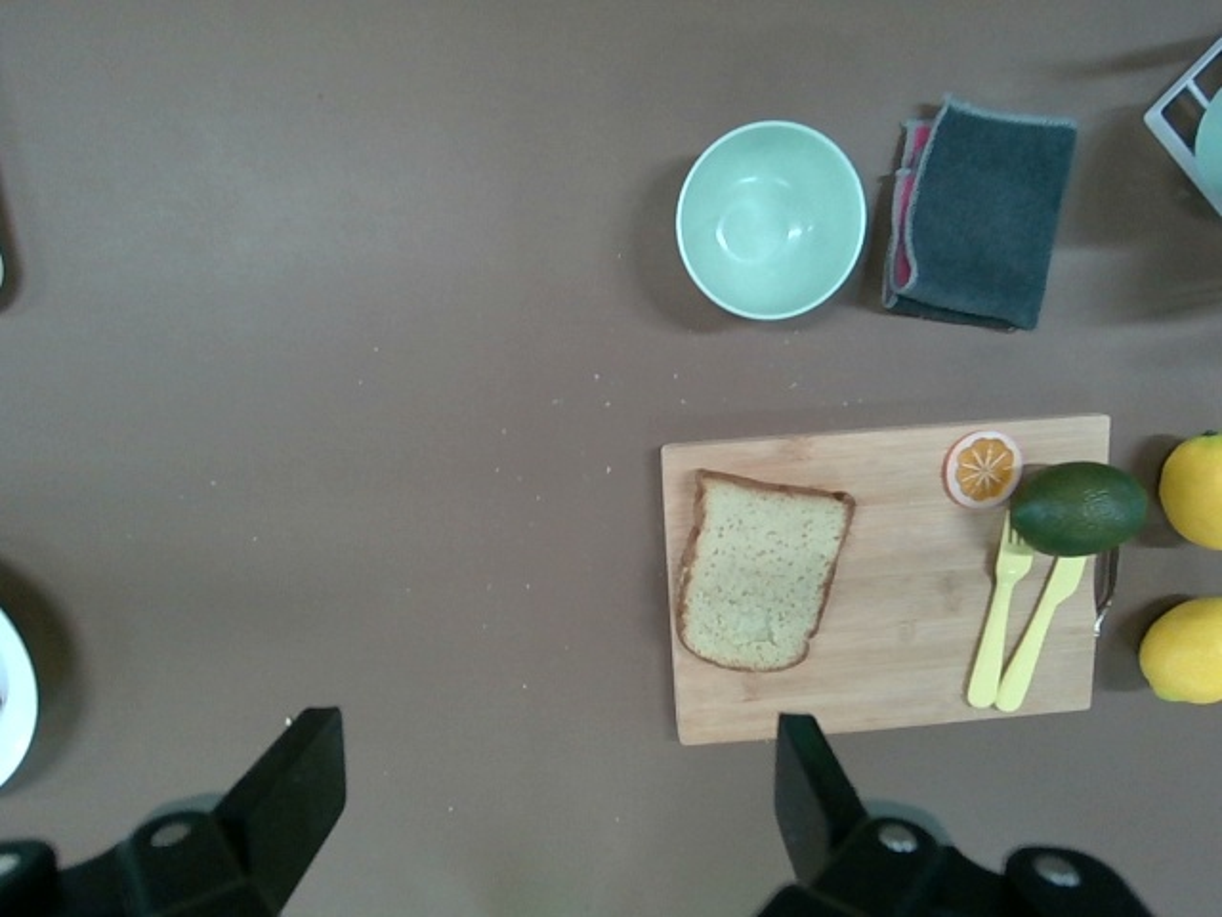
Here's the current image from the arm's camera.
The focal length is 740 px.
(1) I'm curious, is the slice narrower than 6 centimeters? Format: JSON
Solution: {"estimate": false}
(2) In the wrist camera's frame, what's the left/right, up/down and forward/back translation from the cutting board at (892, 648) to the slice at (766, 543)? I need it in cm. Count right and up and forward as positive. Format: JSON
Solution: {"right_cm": -10.7, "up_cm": 8.7, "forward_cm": -4.5}
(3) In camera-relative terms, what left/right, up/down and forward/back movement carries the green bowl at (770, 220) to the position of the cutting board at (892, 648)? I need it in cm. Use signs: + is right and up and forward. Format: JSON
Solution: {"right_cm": 10.9, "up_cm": -30.9, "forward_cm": 6.8}
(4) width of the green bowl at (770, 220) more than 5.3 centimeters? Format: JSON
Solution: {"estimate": true}
